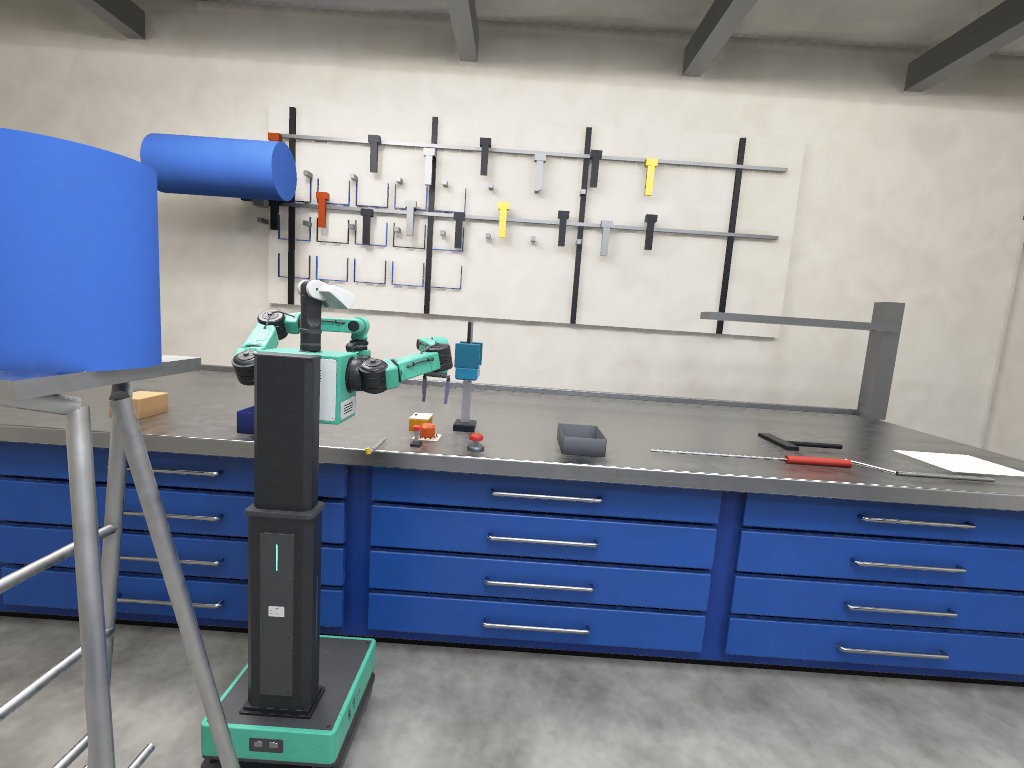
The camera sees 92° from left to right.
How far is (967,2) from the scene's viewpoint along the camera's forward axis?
380.2 centimetres

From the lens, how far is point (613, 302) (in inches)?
185.54

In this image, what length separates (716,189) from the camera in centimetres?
456.7

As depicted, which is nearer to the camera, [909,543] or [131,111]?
[909,543]

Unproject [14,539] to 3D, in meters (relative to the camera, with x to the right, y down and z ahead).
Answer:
(-2.097, 0.655, 2.086)

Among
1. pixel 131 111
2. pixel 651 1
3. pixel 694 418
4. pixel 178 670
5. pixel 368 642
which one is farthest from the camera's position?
pixel 131 111

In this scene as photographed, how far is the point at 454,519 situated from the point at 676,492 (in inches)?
36.26

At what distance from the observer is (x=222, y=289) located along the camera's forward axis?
4.794 meters

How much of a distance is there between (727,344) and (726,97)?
225.5 cm

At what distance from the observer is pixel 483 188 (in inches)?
180.60

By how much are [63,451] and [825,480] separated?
3054 millimetres

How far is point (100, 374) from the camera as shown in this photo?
2.923 feet

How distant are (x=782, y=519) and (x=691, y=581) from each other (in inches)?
17.84

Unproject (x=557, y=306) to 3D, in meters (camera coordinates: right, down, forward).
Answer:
(0.434, -0.740, 4.723)

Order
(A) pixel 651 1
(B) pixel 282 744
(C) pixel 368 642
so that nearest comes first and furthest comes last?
(B) pixel 282 744 → (C) pixel 368 642 → (A) pixel 651 1

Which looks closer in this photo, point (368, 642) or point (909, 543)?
point (368, 642)

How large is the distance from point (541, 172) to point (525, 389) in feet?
6.948

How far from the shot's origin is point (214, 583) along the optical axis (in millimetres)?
2103

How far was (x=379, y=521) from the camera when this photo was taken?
2058 millimetres

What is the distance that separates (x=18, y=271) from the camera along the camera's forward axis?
0.796m

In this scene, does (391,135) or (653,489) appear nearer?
(653,489)

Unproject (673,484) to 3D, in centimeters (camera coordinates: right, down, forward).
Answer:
(62.2, 38.7, 190.5)

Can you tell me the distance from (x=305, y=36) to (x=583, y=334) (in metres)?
3.719
